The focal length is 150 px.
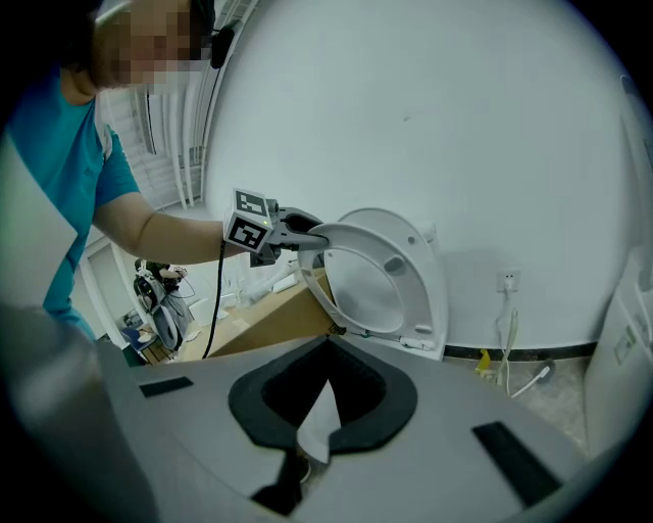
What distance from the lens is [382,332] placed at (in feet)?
1.506

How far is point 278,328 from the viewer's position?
43.0 centimetres

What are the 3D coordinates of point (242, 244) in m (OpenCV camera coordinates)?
(-0.141, -0.023, 0.233)

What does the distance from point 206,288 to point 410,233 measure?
374.4 cm

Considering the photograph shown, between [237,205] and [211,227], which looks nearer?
[237,205]

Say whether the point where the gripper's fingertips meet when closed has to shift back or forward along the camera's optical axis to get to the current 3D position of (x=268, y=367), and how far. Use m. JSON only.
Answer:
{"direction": "back", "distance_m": 0.048}

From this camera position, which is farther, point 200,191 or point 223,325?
point 200,191

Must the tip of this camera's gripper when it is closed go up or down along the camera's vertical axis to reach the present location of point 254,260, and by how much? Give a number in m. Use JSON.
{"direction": "up", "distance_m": 0.048}

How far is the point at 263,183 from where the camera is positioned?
1.030m

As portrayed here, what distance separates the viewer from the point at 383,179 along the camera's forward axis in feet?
1.687

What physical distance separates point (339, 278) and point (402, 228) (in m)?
0.278

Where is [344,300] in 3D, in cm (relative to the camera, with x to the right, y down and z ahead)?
(5.9, 15.5, 55.2)

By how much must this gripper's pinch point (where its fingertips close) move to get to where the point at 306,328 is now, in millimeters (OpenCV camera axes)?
(-67, 185, 390)

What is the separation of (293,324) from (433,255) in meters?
0.438

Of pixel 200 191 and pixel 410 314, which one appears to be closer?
pixel 410 314

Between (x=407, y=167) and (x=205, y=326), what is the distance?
3.316 feet

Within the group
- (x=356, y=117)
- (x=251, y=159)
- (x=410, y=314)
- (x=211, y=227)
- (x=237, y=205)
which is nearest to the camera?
(x=237, y=205)

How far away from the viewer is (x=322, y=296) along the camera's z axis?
0.505 m

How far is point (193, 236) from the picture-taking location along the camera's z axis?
231 mm

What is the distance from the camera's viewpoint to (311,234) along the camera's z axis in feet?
1.026

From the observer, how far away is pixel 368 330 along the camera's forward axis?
0.503m

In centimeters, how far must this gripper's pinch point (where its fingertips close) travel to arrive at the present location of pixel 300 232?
22.2

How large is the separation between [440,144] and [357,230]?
1.364 ft

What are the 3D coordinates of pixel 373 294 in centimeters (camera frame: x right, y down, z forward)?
(13.9, 11.0, 45.3)

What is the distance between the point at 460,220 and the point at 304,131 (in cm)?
77.0

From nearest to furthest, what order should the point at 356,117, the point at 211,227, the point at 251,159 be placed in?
the point at 211,227 < the point at 356,117 < the point at 251,159

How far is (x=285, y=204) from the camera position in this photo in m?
0.960
